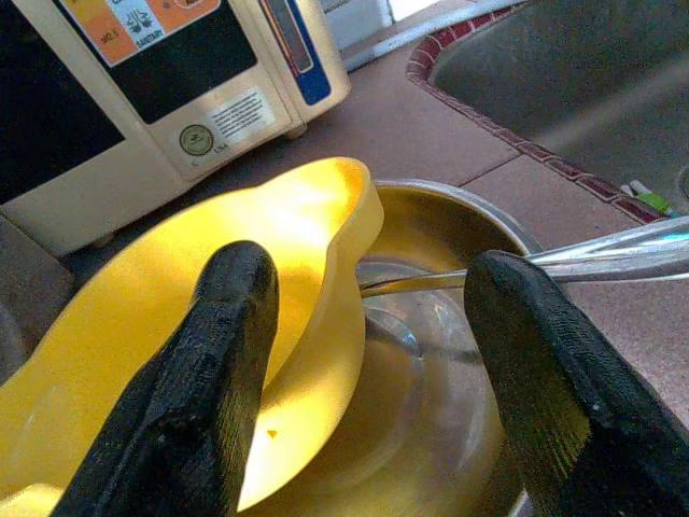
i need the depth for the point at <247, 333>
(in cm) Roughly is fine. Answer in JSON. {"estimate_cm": 7}
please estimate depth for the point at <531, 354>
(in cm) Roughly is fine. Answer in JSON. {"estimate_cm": 7}
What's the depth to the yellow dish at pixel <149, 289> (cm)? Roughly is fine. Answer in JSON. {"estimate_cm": 17}
